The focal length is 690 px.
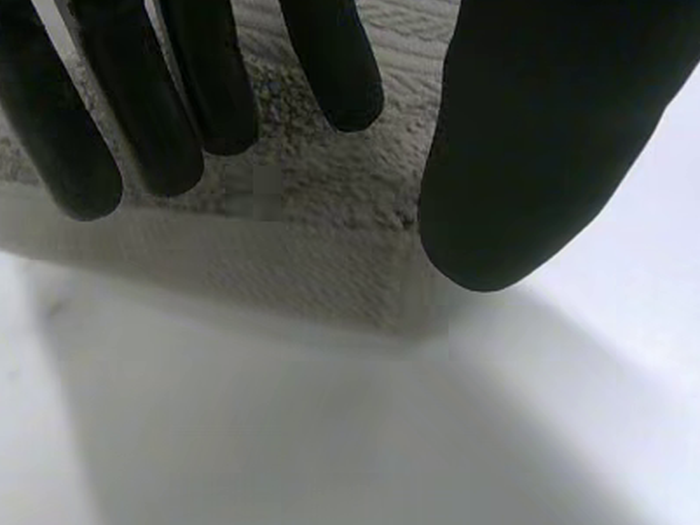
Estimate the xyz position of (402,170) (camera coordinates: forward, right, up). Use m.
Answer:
(0.167, 0.012, 0.023)

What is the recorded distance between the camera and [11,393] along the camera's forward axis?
14.8 cm

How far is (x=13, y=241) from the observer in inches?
7.19

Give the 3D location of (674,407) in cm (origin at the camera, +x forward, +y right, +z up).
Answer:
(12.5, 5.6, -2.5)

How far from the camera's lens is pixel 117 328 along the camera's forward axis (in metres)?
0.152

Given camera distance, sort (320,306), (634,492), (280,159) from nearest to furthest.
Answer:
(634,492)
(320,306)
(280,159)

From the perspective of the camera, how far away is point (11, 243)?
18.3 centimetres

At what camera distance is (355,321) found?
142 mm

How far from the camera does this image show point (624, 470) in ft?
0.392

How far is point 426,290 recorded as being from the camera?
0.470 feet

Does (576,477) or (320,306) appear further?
(320,306)

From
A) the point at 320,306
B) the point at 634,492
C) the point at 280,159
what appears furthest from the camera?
the point at 280,159

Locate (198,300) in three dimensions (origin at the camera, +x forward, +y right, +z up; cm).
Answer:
(15.2, -3.4, -0.9)

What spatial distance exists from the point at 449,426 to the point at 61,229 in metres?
0.118

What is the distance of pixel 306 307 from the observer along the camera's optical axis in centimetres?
14.5

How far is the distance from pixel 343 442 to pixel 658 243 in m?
0.076

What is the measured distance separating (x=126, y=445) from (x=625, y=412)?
9.3cm

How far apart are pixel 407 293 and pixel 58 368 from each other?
79mm

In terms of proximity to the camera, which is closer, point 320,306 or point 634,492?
point 634,492

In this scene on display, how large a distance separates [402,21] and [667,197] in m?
0.092

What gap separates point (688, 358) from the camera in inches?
5.13

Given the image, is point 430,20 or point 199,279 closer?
point 199,279
